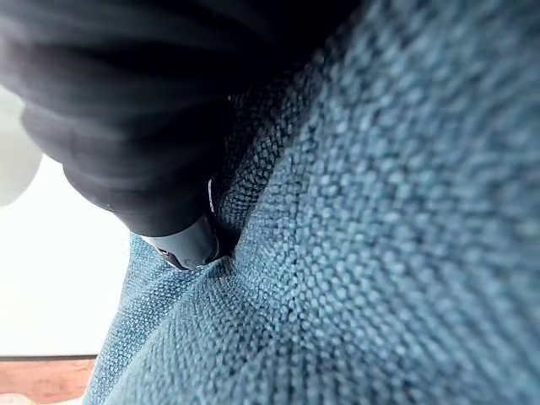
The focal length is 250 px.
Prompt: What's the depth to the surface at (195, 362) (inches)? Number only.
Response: 2.4

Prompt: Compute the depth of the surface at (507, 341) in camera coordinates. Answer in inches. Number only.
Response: 1.4

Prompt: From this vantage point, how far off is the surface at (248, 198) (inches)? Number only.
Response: 2.8

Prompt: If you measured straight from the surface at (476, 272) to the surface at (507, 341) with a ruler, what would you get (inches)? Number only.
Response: 0.4

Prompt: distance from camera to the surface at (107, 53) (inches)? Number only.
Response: 1.6

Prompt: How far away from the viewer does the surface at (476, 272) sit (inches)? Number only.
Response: 1.4

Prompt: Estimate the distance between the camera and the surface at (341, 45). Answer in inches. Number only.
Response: 1.8

